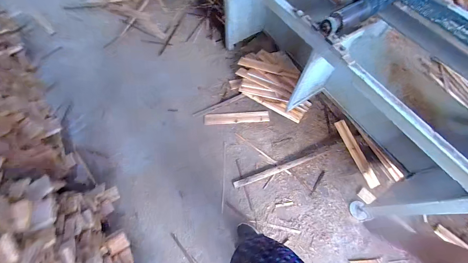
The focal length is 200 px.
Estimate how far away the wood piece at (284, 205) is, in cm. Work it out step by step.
Opposite edges: (275, 206), (293, 203)
Real size ≈ 12.5 cm
Apparent size = √((293 - 275)² + (206 - 203)²) = 18 px
Distance from the camera = focal length × real size / apparent size = 200 × 12.5 / 18 = 138.9 cm
